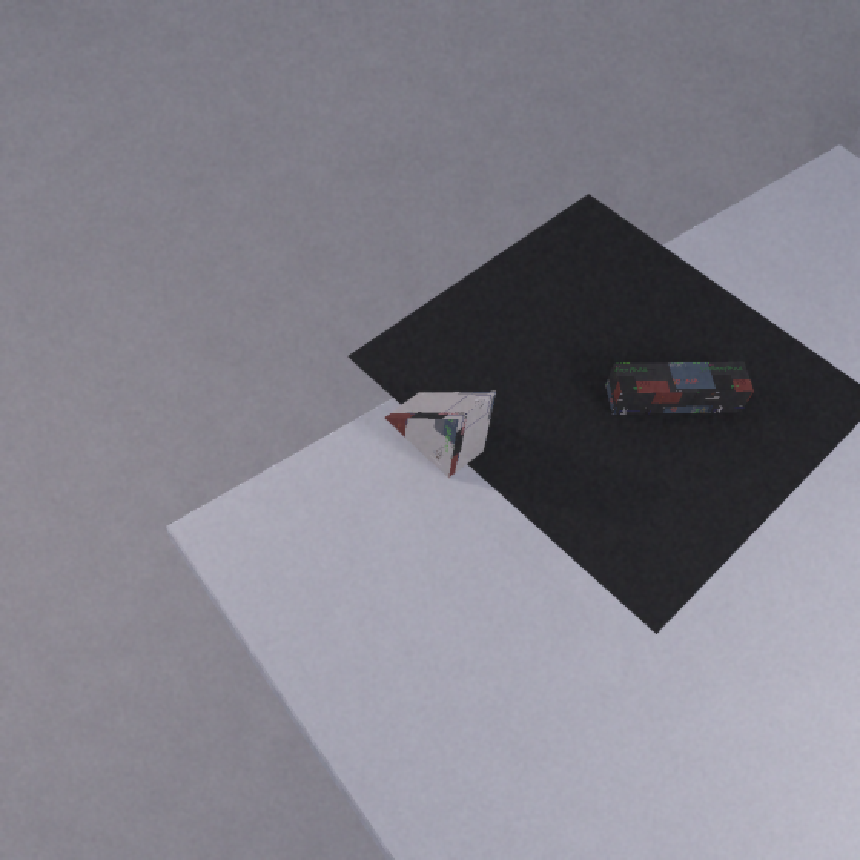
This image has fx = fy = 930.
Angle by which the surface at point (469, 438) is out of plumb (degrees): 0
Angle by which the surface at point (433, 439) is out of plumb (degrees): 0
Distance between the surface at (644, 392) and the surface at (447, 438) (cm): 23.1
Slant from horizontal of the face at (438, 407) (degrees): 47
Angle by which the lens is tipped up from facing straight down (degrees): 35
